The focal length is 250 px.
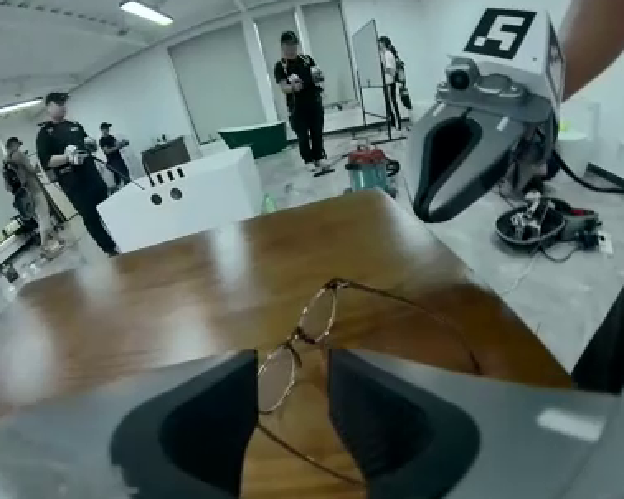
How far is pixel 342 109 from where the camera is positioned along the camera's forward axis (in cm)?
410.4

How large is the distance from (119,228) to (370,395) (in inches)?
101.79

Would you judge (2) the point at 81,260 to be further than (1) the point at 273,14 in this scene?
No

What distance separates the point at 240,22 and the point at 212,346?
4879 millimetres

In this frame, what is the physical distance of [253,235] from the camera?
17.17 inches

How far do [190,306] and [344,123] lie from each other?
469.4cm

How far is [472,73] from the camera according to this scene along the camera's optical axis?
0.538 ft

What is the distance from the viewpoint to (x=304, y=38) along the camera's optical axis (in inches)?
130.32

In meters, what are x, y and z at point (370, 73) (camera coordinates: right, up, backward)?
(0.848, 2.375, -2.908)

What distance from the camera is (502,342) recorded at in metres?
0.192

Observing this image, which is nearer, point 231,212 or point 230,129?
point 231,212

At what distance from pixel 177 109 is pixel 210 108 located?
637 millimetres

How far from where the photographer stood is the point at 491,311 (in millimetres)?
221

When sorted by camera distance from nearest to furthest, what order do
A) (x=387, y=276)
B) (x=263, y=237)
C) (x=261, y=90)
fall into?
(x=387, y=276) < (x=263, y=237) < (x=261, y=90)

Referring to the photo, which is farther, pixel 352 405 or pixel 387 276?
pixel 387 276

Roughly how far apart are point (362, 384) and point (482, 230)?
5.822 feet

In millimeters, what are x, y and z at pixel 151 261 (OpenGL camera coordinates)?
(-310, -30, -428)

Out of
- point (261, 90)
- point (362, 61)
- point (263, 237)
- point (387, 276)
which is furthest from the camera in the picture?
point (261, 90)

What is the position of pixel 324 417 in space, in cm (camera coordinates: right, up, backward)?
(1.1, -13.2, -18.0)

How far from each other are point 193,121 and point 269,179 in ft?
7.697

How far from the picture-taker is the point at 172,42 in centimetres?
304.1

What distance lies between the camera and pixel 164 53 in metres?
3.128

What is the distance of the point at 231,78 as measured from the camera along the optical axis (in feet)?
11.838
